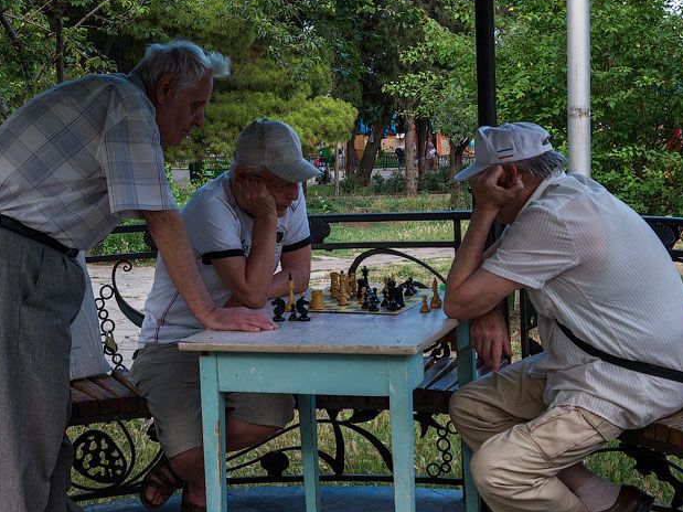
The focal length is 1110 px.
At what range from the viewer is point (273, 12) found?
33.1 ft

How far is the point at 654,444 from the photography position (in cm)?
339

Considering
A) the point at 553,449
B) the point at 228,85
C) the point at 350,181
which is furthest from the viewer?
the point at 350,181

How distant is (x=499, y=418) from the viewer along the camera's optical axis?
3.68 metres

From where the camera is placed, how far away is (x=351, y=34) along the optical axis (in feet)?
27.0

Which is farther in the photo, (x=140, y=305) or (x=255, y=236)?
(x=140, y=305)

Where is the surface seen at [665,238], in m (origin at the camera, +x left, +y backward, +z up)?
(-1.29, -4.39, 0.07)

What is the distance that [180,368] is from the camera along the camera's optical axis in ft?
12.7

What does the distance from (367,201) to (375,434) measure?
74.6ft

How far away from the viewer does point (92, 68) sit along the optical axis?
12777 millimetres

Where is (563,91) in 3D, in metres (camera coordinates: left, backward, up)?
(-2.32, -11.57, 1.72)

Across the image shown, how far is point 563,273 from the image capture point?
3312mm

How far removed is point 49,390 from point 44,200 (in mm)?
596

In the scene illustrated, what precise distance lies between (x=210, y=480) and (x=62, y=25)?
32.7ft

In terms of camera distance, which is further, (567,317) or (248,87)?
(248,87)

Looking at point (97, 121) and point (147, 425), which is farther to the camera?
point (147, 425)

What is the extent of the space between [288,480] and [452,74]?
427 inches

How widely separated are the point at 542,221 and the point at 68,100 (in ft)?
4.90

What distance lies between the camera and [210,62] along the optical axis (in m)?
3.69

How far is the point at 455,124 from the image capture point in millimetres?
25878

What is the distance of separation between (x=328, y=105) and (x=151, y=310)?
1714 cm

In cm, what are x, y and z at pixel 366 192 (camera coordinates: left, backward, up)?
(-75, -3267, 187)

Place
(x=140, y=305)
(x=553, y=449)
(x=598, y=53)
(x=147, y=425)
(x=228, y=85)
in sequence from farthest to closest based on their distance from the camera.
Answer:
(x=228, y=85), (x=140, y=305), (x=598, y=53), (x=147, y=425), (x=553, y=449)
